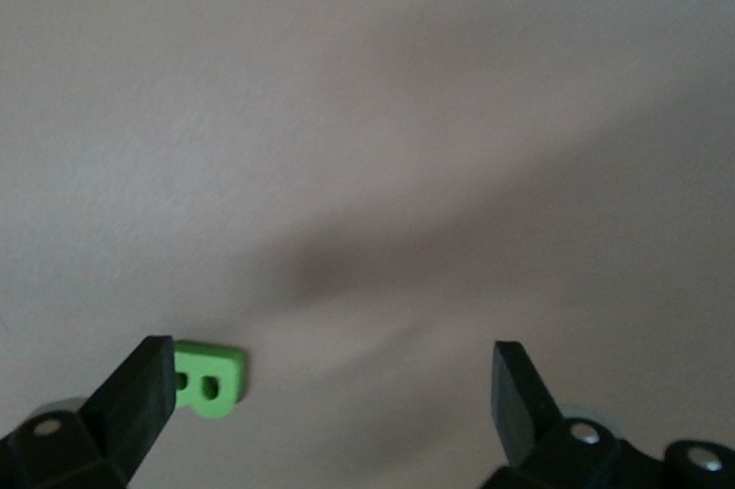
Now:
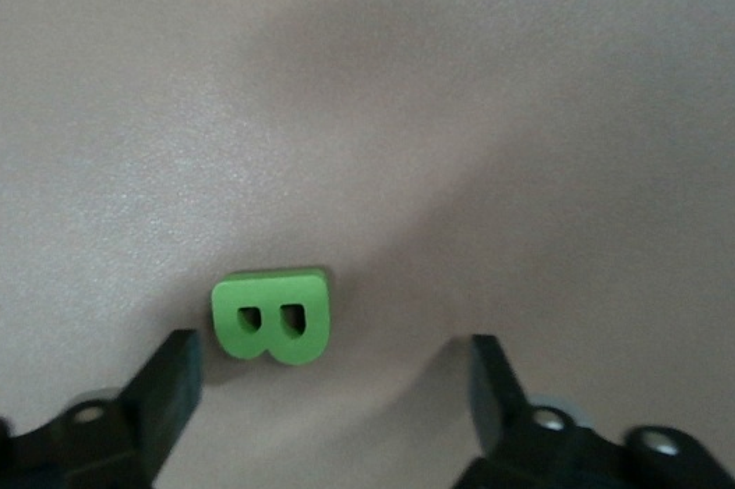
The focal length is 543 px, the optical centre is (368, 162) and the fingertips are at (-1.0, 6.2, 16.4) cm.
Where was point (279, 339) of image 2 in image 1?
[199, 398]
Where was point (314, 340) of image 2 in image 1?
[224, 403]
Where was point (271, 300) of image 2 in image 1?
[197, 370]
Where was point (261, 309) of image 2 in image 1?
[188, 375]
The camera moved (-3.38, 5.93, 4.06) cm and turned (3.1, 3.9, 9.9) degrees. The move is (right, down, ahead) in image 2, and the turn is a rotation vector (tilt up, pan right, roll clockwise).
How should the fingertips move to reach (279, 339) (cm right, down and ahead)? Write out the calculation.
Match in image 1: (199, 398)
Lens distortion: small
Corrected for the turn = (199, 398) rotated by (-3.1, -3.9, -9.9) degrees = (201, 470)
Parallax in y = 470 - 339 = 131 px
Pixels from centre = 470 - 162 = 308 px
Depth = (focal length * move down - pixels from centre * move ahead) / parallax = (543 * 5.93 - 308 * 4.06) / 131 = (3219.99 - 1250.48) / 131 = 1969.51 / 131 = 15.0 cm
Right of the camera = (x - centre x) * depth / focal length = (279 - 368) * 15.0 / 543 = -2.5 cm
Down from the camera = (y - centre y) * depth / focal length = (339 - 162) * 15.0 / 543 = 4.9 cm
Offset = (right, down, depth) - fingertips = (-2.5, 4.9, 15.0) - (-1.0, 6.2, 16.4) = (-1.5, -1.3, -1.4) cm
Would the fingertips close on that exact spot? maybe
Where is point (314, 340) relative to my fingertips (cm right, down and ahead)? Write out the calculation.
Match in image 1: (224, 403)
Lens distortion: small
Corrected for the turn = (224, 403) rotated by (-3.1, -3.9, -9.9) degrees = (228, 469)
Parallax in y = 469 - 340 = 129 px
Pixels from centre = 469 - 162 = 307 px
Depth = (focal length * move down - pixels from centre * move ahead) / parallax = (543 * 5.93 - 307 * 4.06) / 129 = (3219.99 - 1246.42) / 129 = 1973.57 / 129 = 15.3 cm
Right of the camera = (x - centre x) * depth / focal length = (314 - 368) * 15.3 / 543 = -1.5 cm
Down from the camera = (y - centre y) * depth / focal length = (340 - 162) * 15.3 / 543 = 5.0 cm
Offset = (right, down, depth) - fingertips = (-1.5, 5.0, 15.3) - (-1.0, 6.2, 16.4) = (-0.5, -1.2, -1.1) cm
Would the fingertips close on that exact spot? maybe
